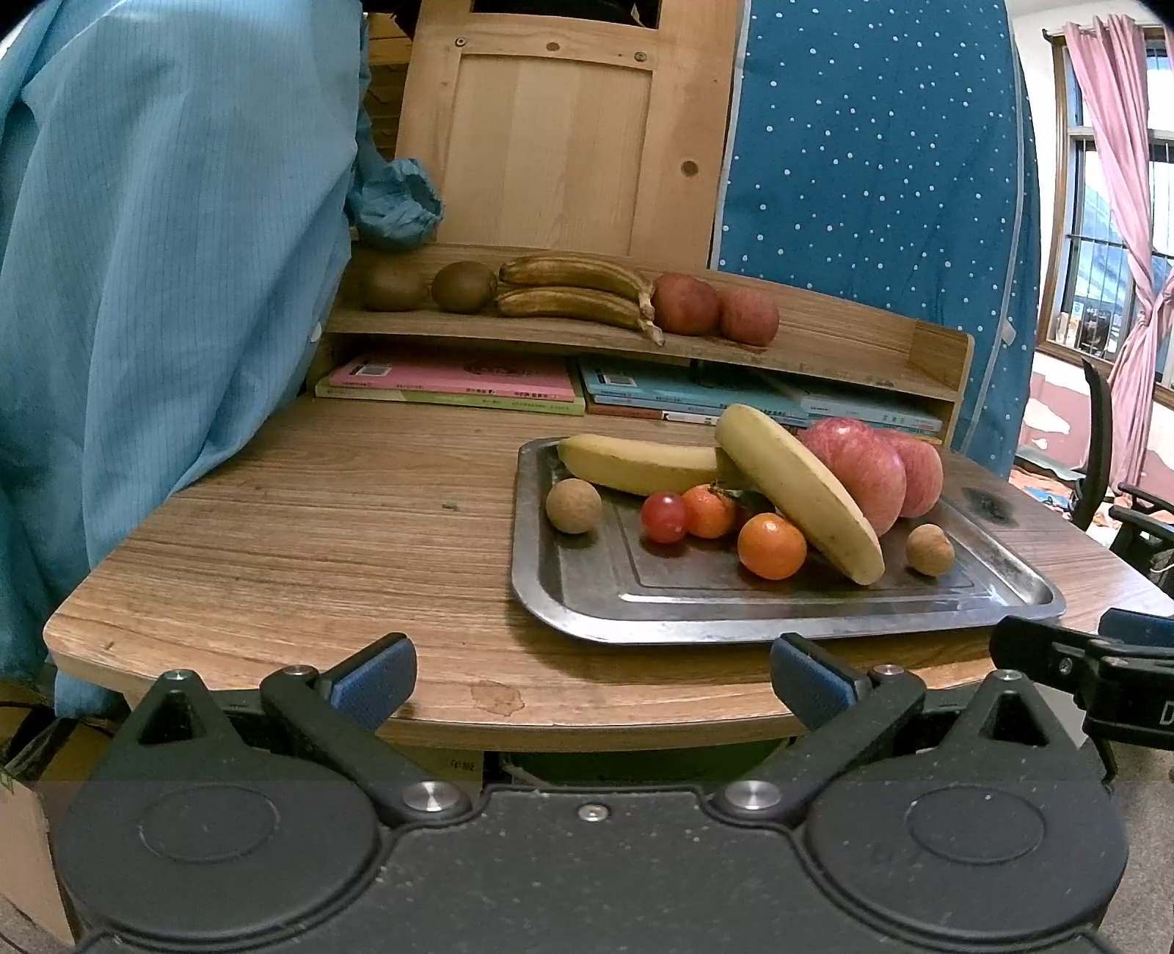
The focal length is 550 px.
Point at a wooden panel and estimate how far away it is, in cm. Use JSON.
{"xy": [558, 133], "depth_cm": 48.0}
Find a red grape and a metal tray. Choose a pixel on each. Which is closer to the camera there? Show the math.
Red grape: pixel (665, 518), depth ≈ 25.8 cm
Metal tray: pixel (573, 617), depth ≈ 18.3 cm
Comparison: 18.3 < 25.8
Closer to the camera: metal tray
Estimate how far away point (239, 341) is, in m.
0.268
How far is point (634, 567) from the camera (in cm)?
24.3
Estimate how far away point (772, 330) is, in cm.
51.4
